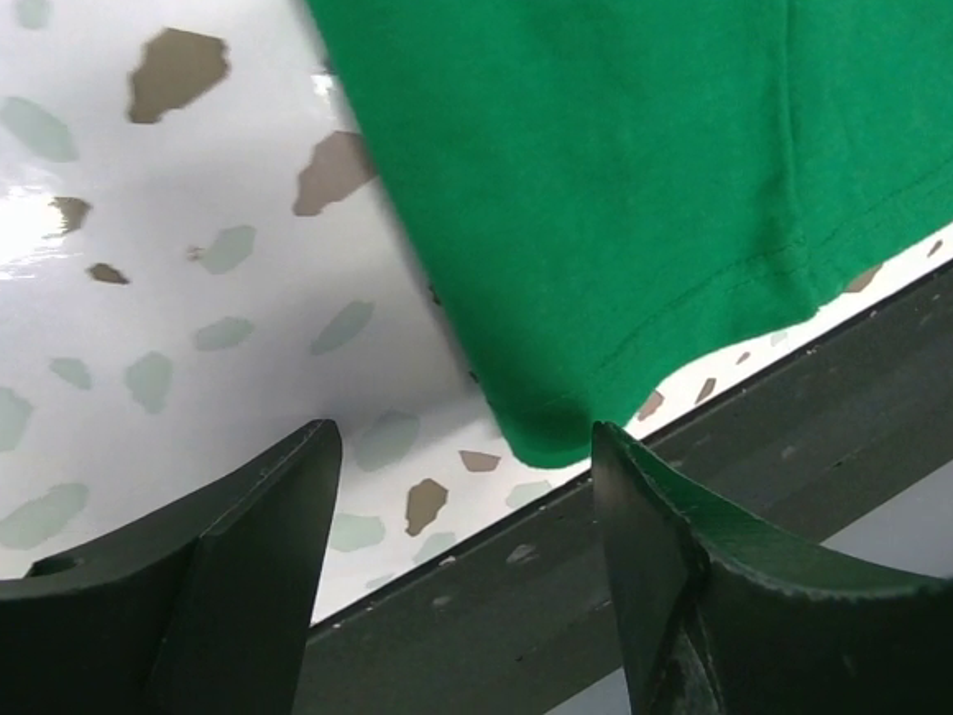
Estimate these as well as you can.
Please report the left/right offset of the green cloth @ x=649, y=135 from the gripper. Use inches.
=> right: 1.6
fingertips to the green cloth, forward component along the tool axis only? Use inches.
=> 1.7
